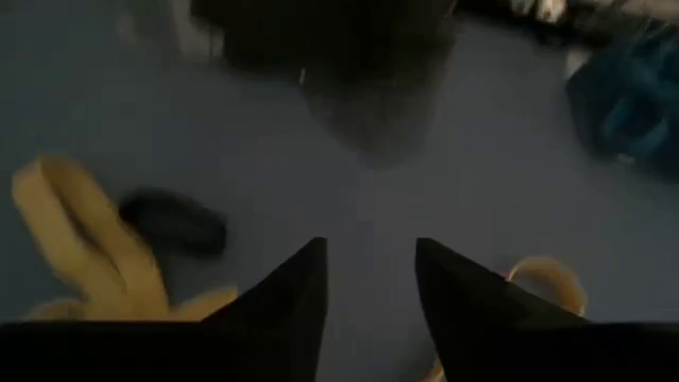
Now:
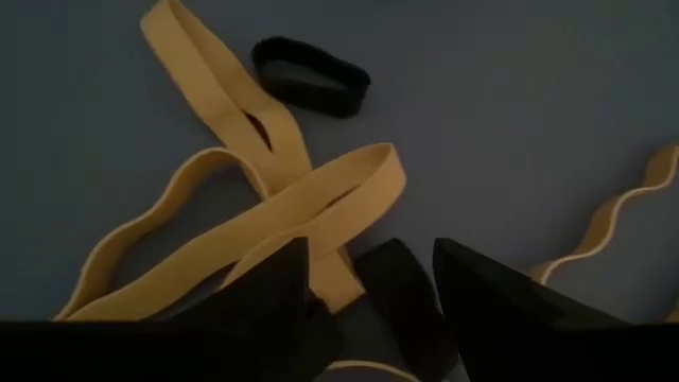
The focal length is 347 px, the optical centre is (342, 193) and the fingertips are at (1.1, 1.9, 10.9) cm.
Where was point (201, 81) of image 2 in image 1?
[61, 233]
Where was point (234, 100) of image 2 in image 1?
[99, 246]
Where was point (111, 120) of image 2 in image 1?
out of view
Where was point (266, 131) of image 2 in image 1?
[122, 274]
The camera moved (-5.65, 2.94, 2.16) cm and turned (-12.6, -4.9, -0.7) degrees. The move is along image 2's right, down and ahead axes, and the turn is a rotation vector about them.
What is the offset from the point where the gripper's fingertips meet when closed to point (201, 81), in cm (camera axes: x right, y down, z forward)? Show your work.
Match in image 1: (61, 233)
Lens distortion: small
Without the rotation = (61, 233) rotated by (12.6, 4.9, 0.7) degrees = (107, 153)
Parallax in x = 107 - 201 = -94 px
Pixels from centre = 107 - 342 = -235 px
Depth = (focal length · move right - pixels from centre · move ahead) / parallax = (347 · (-5.65) - (-235) · 2.16) / (-94) = (-1960.55 - (-507.6)) / (-94) = -1452.95 / (-94) = 15.5 cm
Right of the camera = (x - centre x) · depth / focal length = (201 - 342) · 15.5 / 347 = -6.3 cm
Down from the camera = (y - centre y) · depth / focal length = (81 - 193) · 15.5 / 347 = -5.0 cm
Offset = (right, down, depth) - fingertips = (-6.3, -5.0, 15.5) - (1.1, 1.9, 10.9) = (-7.4, -6.9, 4.6) cm
Is that point where the fingertips would close? no
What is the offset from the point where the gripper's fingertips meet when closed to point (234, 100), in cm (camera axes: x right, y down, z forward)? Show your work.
Match in image 1: (99, 246)
Lens distortion: small
Without the rotation = (99, 246) rotated by (12.6, 4.9, 0.7) degrees = (142, 166)
Parallax in x = 142 - 234 = -92 px
Pixels from centre = 142 - 342 = -200 px
Depth = (focal length · move right - pixels from centre · move ahead) / parallax = (347 · (-5.65) - (-200) · 2.16) / (-92) = (-1960.55 - (-432)) / (-92) = -1528.55 / (-92) = 16.6 cm
Right of the camera = (x - centre x) · depth / focal length = (234 - 342) · 16.6 / 347 = -5.2 cm
Down from the camera = (y - centre y) · depth / focal length = (100 - 193) · 16.6 / 347 = -4.4 cm
Offset = (right, down, depth) - fingertips = (-5.2, -4.4, 16.6) - (1.1, 1.9, 10.9) = (-6.3, -6.3, 5.7) cm
Is that point where the fingertips would close? no
